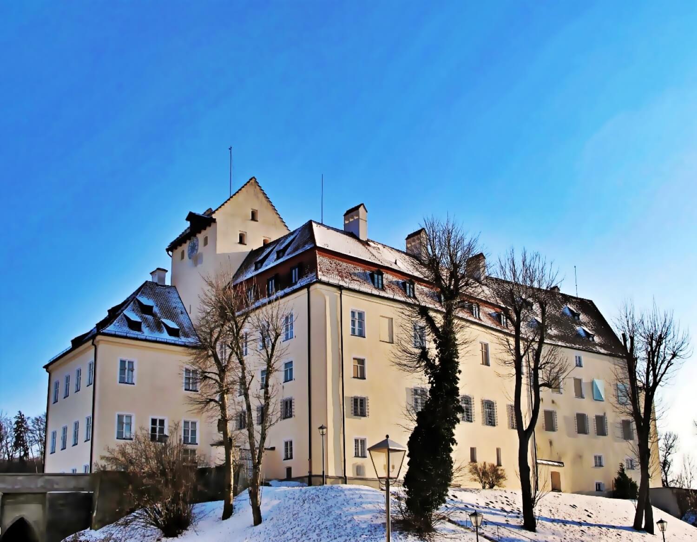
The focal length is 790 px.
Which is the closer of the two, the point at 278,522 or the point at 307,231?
the point at 278,522

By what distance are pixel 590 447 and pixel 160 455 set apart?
2788 centimetres

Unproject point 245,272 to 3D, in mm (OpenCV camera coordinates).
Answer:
(-5756, 78, 43906)

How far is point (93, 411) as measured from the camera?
37.6 m

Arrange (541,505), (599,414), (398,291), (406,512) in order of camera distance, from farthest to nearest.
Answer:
(599,414) > (398,291) > (541,505) > (406,512)

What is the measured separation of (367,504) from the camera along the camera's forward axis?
2897 cm

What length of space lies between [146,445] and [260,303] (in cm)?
848

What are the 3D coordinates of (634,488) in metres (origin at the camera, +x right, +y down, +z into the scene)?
(16.75, 12.72, 45.91)

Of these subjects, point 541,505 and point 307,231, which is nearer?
point 541,505

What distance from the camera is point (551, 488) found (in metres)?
45.1

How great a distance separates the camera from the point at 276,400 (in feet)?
122

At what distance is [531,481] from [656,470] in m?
12.9

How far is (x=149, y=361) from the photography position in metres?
40.2

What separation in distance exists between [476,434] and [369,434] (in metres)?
7.83

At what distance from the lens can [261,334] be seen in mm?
34094

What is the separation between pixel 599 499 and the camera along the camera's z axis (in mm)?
38531

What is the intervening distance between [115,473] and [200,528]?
5.41m

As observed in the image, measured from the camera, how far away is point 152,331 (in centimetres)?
4134

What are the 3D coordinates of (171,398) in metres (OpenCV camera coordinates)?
(-9.12, 6.55, 40.41)

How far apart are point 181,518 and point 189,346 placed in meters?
11.2

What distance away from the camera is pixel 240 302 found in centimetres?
3862

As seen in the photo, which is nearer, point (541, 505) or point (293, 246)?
point (541, 505)

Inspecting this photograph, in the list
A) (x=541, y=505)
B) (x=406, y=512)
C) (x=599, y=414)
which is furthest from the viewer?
(x=599, y=414)
